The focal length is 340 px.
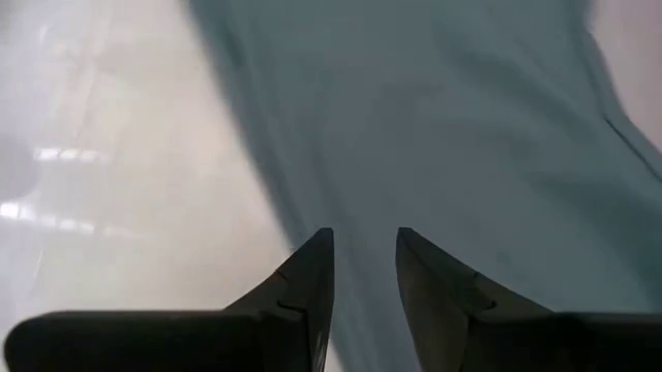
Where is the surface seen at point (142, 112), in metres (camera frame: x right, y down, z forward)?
(-0.129, -0.051, 0.219)

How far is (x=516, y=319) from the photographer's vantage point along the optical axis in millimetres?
52

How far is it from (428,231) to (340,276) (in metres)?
0.056

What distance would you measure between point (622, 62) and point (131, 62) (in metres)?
0.339

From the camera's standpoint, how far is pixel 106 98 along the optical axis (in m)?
0.220

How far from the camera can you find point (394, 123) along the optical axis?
0.208m

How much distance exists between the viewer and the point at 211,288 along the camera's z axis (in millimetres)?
193

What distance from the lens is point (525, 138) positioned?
206 mm

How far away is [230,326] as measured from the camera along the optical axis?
0.111 ft

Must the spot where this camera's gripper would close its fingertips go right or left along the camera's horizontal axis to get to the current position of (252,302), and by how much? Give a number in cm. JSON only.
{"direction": "left", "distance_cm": 2.6}

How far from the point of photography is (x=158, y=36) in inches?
9.17

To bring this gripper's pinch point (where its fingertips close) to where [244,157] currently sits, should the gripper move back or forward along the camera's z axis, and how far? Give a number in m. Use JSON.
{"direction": "forward", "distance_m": 0.103}

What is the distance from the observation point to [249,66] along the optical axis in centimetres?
22.3

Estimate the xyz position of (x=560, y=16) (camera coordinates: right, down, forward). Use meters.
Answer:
(0.160, -0.123, 0.233)

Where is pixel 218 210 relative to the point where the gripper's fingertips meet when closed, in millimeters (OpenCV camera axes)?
(-83, -5, 95)

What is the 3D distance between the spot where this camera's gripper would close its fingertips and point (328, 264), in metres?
0.031

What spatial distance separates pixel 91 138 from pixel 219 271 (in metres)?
0.123

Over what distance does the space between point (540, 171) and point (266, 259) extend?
0.175 m

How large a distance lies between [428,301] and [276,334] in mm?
46

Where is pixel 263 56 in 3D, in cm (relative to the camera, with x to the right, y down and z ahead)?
(-4.9, -9.0, 22.4)

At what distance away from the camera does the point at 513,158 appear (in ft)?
0.666

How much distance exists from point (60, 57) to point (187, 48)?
3.33 inches
